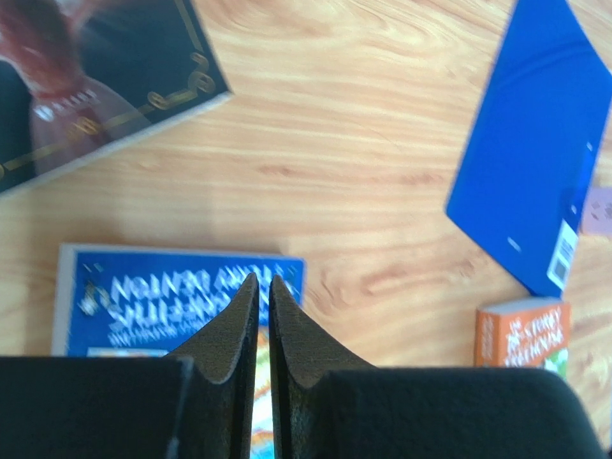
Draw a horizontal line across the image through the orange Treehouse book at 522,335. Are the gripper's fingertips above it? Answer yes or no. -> Yes.
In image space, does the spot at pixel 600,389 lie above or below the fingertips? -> The spot at pixel 600,389 appears below the fingertips in the picture.
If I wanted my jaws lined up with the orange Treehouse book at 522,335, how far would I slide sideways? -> Maybe 9.7 inches right.
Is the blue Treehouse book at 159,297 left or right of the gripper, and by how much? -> Maybe 1.9 inches left.
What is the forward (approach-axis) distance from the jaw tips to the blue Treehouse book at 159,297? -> Close to 0.7 inches.
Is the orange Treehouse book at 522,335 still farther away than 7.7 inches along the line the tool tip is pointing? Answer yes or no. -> no
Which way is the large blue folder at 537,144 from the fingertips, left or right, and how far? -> 11.4 inches right.
